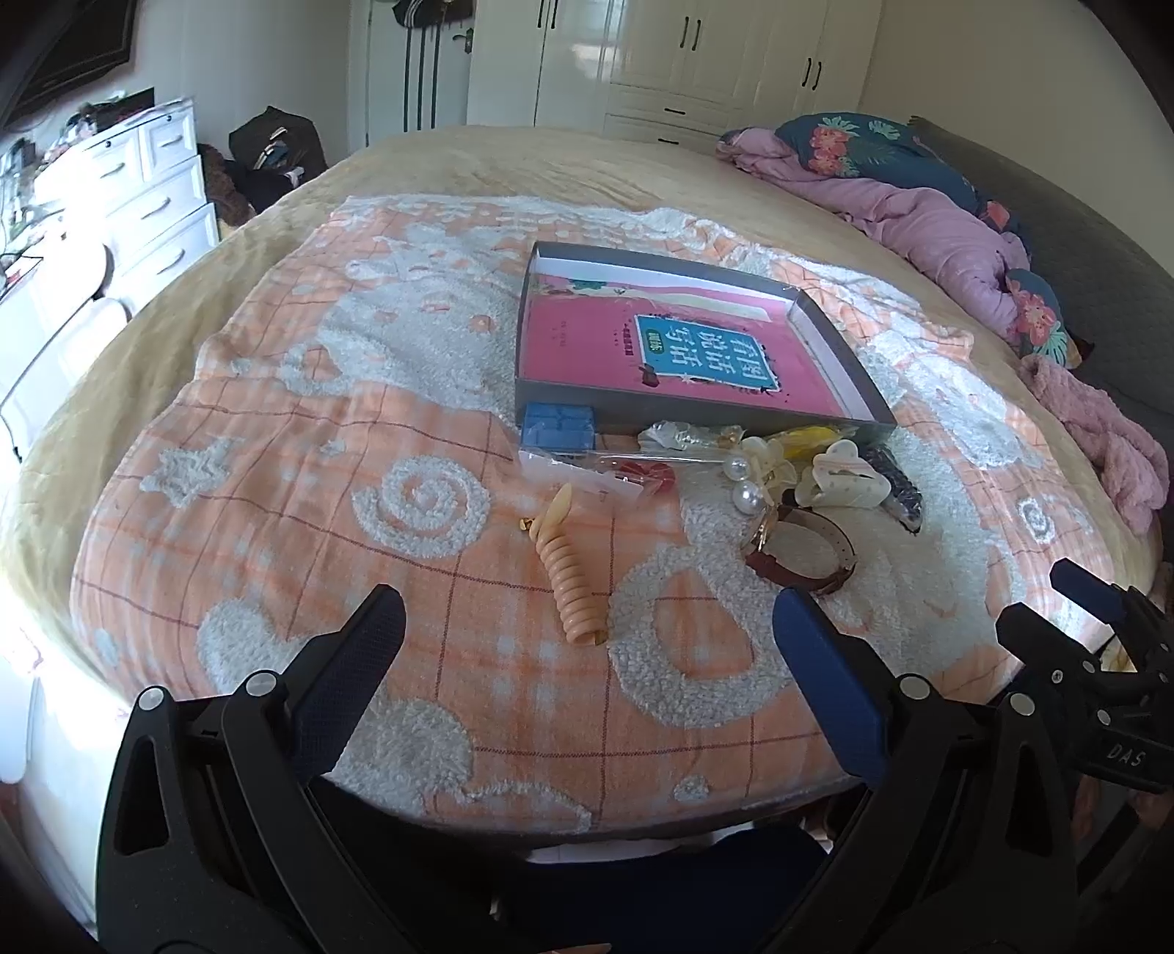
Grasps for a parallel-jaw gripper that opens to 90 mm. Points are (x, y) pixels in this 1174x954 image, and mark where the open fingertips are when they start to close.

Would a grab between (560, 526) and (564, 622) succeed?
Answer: No

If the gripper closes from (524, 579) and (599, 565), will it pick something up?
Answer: Yes

